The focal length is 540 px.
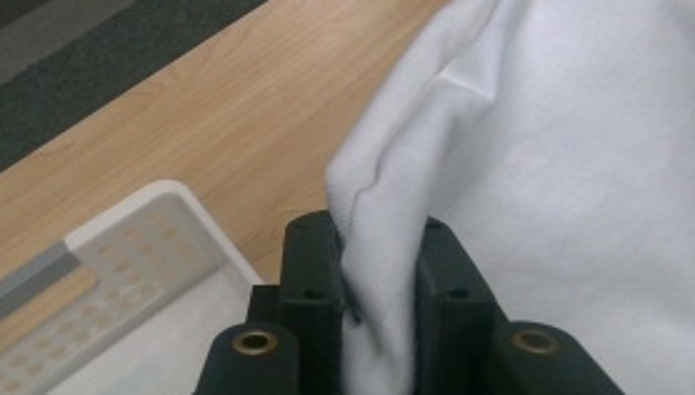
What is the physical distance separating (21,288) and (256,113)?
0.673ft

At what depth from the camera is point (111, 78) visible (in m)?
1.286

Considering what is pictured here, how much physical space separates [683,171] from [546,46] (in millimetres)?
33

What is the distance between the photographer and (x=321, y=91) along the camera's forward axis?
406 mm

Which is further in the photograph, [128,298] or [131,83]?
[131,83]

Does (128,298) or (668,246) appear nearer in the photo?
(668,246)

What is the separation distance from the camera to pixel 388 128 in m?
0.104

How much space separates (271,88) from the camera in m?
0.412

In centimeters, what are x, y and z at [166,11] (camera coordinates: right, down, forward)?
(-47.0, -48.0, 139.1)

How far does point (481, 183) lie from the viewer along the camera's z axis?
10.0 centimetres

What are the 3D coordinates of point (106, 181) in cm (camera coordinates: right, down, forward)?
(-17.5, -1.2, 38.1)

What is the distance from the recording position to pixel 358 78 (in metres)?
0.409

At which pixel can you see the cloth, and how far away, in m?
(626, 198), 0.098 m

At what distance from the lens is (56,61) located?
4.378ft

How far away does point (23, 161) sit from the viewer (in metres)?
0.398

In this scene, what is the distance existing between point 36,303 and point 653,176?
31.2 centimetres

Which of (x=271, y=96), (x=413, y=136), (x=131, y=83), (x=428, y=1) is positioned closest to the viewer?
(x=413, y=136)

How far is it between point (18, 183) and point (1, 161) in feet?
3.164
